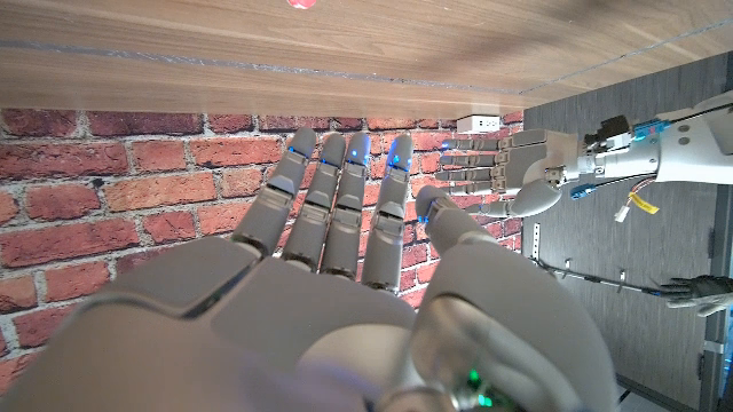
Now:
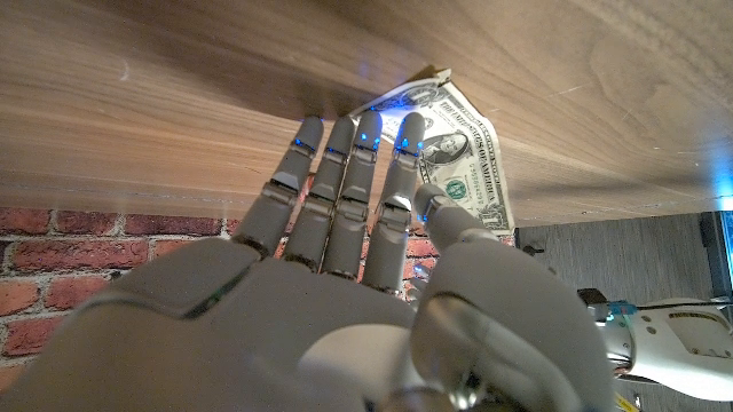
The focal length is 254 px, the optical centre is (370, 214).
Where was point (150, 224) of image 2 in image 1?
[120, 124]
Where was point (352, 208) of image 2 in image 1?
moved
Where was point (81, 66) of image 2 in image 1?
out of view
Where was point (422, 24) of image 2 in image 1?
out of view
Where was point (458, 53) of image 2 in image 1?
out of view
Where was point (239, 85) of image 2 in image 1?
out of view
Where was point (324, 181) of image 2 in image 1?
moved
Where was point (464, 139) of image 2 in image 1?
out of view
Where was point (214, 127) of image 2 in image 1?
out of view
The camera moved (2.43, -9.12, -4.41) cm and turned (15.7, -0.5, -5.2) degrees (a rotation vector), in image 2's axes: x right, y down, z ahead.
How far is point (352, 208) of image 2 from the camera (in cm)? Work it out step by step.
Match in image 1: it moved, so can't triangulate
Depth by eye ≈ 10.7 cm
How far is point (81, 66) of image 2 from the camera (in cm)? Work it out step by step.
Match in image 1: out of view, so can't triangulate
Depth by eye ≈ 11.8 cm
